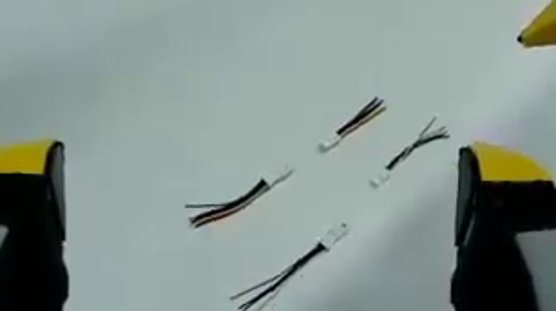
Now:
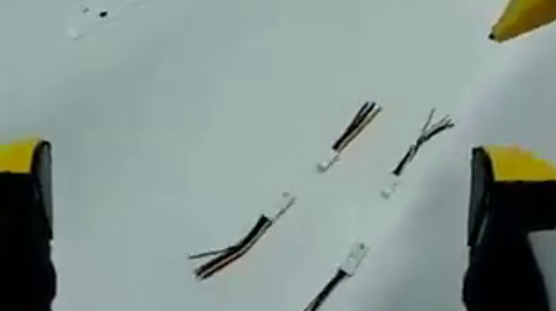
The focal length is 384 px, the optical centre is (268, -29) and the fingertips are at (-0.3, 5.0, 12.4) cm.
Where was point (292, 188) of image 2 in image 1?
[292, 161]
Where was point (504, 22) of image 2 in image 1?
[534, 27]
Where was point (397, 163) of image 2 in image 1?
[391, 159]
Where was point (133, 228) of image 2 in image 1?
[139, 171]
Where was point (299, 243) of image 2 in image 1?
[289, 211]
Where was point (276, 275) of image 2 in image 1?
[262, 236]
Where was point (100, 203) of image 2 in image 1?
[110, 144]
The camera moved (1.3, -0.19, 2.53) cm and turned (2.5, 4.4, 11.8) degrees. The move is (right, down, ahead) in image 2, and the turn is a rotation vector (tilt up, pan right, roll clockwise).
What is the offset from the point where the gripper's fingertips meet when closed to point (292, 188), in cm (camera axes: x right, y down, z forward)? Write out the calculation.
In image 1: (292, 161)
Lens distortion: too large to triangulate
Depth by eye ≈ 26.0 cm
Right of the camera ≈ 1.8 cm
Down from the camera ≈ 16.7 cm
From the fingertips = (right, down, depth) - fingertips = (1.8, 16.7, 26.0) - (-0.3, 5.0, 12.4) = (2.1, 11.7, 13.6) cm
Between the fingers? no
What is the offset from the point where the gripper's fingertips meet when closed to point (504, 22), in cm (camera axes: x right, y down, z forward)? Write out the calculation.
In image 1: (534, 27)
Lens distortion: too large to triangulate
Depth by eye ≈ 18.3 cm
Right of the camera ≈ 13.1 cm
Down from the camera ≈ 2.9 cm
From the fingertips = (right, down, depth) - fingertips = (13.1, 2.9, 18.3) - (-0.3, 5.0, 12.4) = (13.4, -2.1, 5.9) cm
Between the fingers? no
